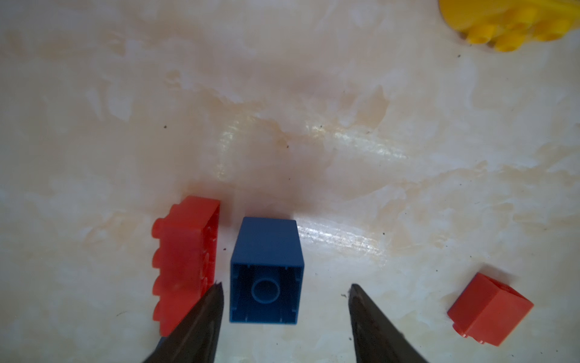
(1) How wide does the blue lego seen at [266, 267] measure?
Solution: Probably around 3.2 cm.
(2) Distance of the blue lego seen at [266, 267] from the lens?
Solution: The camera is 9.3 cm from the blue lego seen at [266, 267].
